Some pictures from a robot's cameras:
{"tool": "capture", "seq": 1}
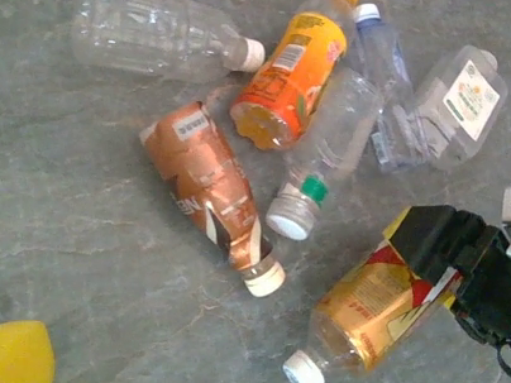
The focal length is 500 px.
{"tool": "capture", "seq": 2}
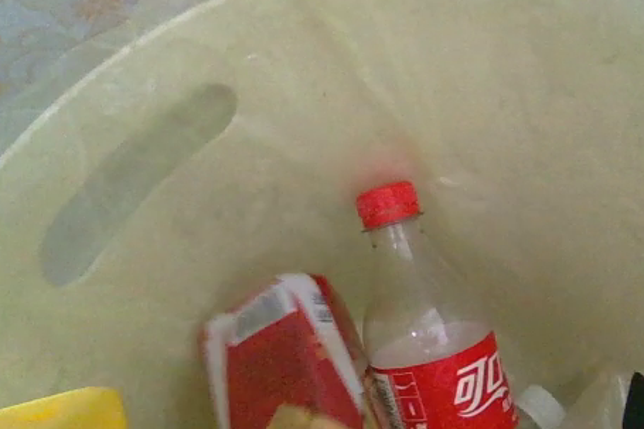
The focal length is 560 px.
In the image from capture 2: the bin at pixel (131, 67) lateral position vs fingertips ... 2.9 inches left.
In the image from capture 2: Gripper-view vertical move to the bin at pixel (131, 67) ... Up.
